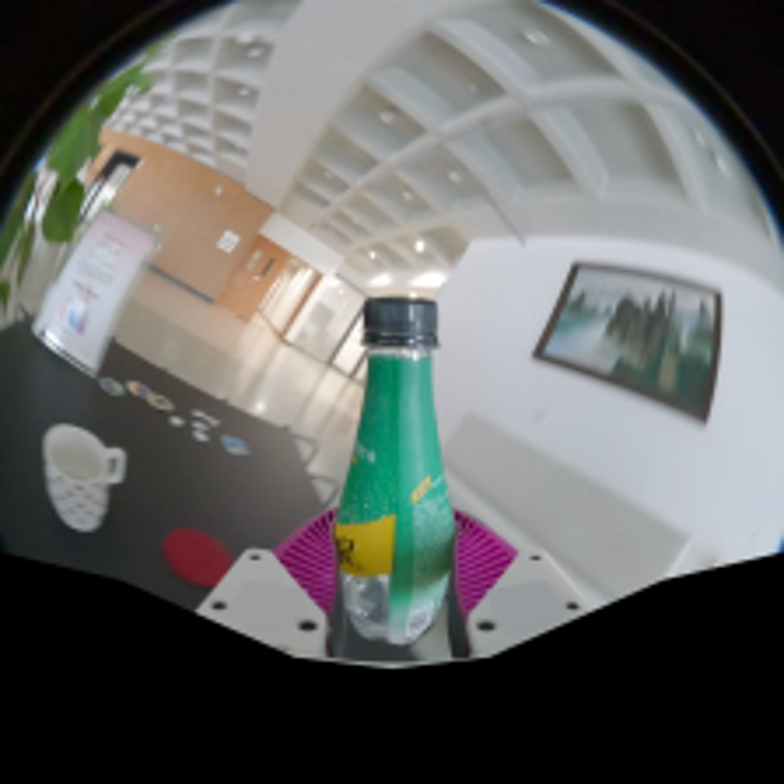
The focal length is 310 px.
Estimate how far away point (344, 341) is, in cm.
688.6
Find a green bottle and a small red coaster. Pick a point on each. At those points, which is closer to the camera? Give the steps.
Green bottle: pixel (397, 519), depth ~ 10.5 cm
Small red coaster: pixel (190, 554), depth ~ 26.0 cm
Comparison: 10.5 < 26.0
Answer: green bottle
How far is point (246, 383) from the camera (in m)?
2.981
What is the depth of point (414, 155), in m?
2.715
